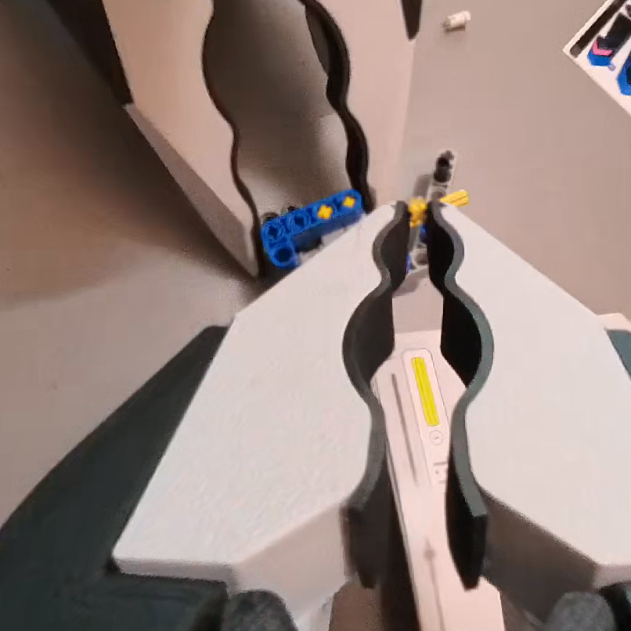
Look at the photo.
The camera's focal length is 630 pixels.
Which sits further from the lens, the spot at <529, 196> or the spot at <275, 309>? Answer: The spot at <529, 196>
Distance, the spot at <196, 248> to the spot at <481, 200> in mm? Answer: 104 mm
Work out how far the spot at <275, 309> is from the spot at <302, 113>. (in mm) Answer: 143 mm
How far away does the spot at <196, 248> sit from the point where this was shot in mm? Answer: 207 mm
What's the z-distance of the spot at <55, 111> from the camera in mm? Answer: 209 mm
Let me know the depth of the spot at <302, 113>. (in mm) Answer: 224 mm
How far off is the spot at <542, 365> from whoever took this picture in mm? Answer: 84 mm
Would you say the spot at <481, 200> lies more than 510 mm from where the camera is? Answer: No
